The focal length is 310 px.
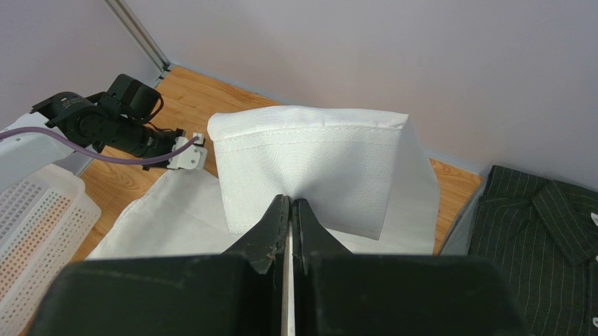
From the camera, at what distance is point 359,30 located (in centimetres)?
44.7

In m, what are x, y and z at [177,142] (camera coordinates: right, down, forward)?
(-0.229, -0.047, 0.582)

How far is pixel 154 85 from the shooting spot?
882 millimetres

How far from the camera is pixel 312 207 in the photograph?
0.15m

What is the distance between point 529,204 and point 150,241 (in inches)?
26.90

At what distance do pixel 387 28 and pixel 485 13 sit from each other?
0.385 feet

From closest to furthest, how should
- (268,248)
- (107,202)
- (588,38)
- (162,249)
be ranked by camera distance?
(268,248) < (588,38) < (162,249) < (107,202)

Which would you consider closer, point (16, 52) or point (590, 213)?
point (590, 213)

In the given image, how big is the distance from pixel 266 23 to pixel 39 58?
0.52m

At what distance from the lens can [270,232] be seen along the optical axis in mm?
99

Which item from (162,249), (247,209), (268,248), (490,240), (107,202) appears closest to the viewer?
(268,248)

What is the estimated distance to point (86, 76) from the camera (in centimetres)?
74.9

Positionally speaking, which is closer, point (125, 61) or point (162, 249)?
point (162, 249)

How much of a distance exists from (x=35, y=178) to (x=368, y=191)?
2.841 feet

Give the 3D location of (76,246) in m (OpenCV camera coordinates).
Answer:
(-0.471, 0.166, 0.643)

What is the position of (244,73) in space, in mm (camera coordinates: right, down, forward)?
(-128, -221, 725)

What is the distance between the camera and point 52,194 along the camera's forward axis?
0.73m

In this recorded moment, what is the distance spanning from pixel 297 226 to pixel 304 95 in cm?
59.2

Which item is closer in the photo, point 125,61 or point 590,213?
point 590,213

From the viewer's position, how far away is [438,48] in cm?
40.6

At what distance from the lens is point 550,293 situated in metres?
0.42

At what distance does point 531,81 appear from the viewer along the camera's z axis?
378 millimetres

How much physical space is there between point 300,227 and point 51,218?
840 millimetres
